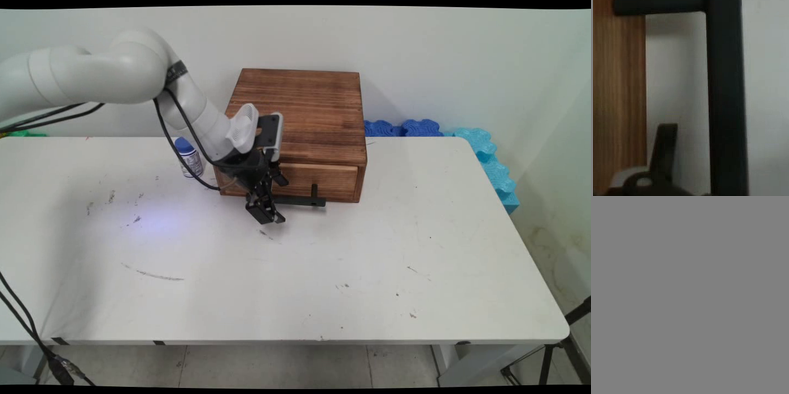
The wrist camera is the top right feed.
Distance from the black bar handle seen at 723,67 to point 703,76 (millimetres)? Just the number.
62
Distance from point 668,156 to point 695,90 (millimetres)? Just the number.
124
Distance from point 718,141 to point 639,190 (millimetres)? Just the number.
89
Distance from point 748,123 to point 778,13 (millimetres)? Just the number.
59
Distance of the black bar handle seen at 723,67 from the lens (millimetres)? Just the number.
219
